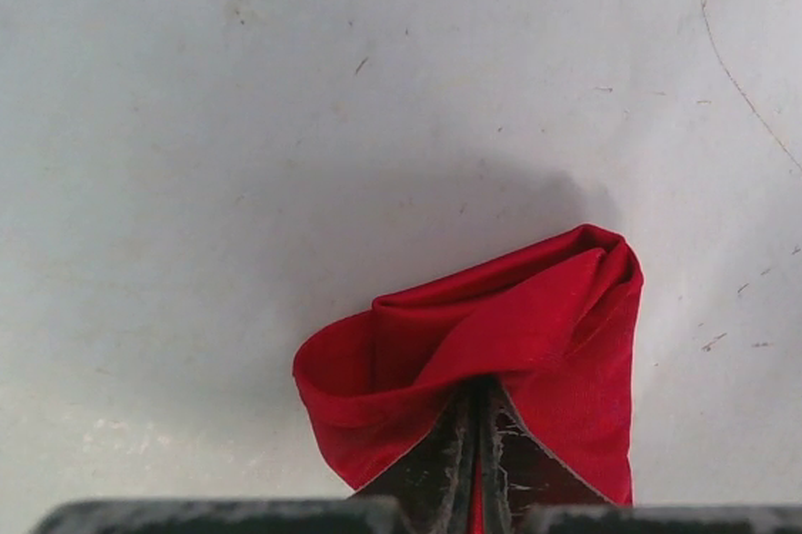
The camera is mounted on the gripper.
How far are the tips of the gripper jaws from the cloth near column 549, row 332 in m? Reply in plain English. My estimate: 0.023 meters.
